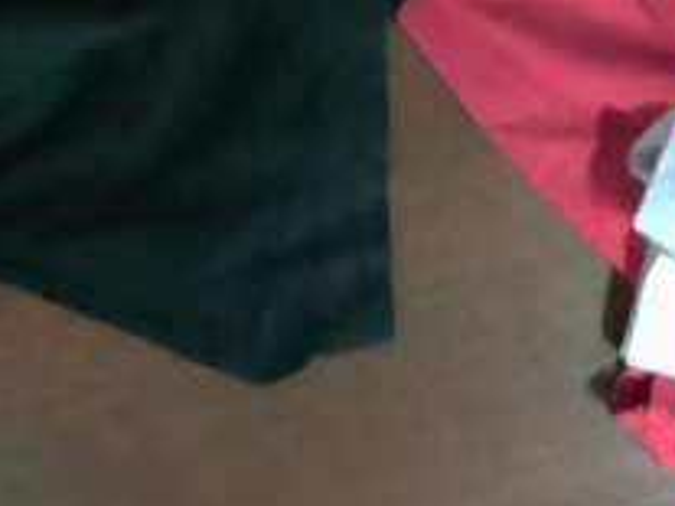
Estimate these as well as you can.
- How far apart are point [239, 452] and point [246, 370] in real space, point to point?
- ~1.3 in
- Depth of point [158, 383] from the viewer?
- ~14.1 in
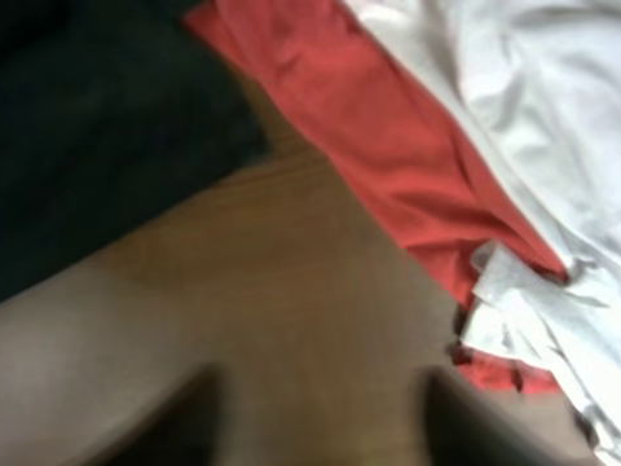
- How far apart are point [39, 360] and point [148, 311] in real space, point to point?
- ~4.2 in
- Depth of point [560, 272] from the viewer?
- ~10.8 in
